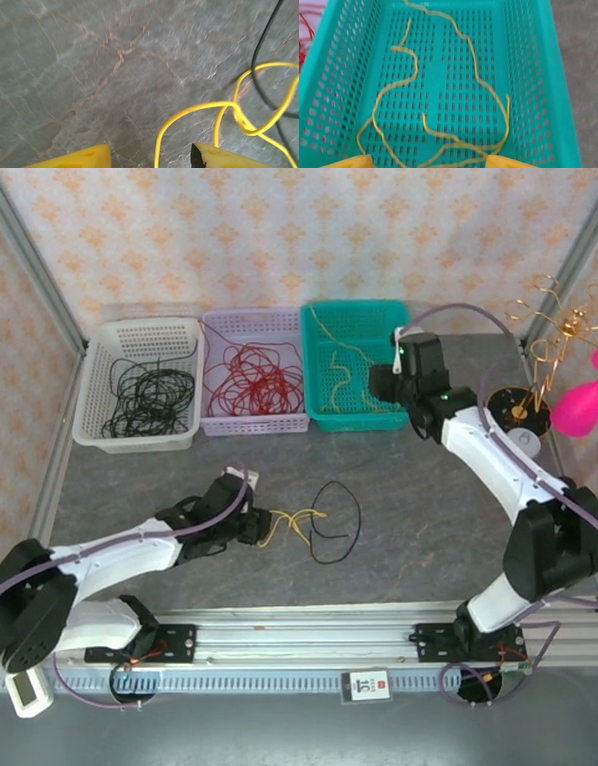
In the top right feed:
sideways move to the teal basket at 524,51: 113 millimetres right
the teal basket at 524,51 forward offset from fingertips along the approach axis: 207 millimetres
